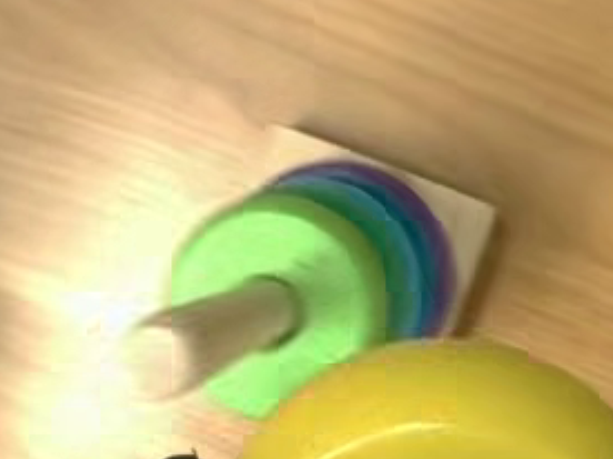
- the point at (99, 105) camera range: 34.0 cm
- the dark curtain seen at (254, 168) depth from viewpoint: not in frame
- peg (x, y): (224, 330)
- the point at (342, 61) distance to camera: 32.0 cm
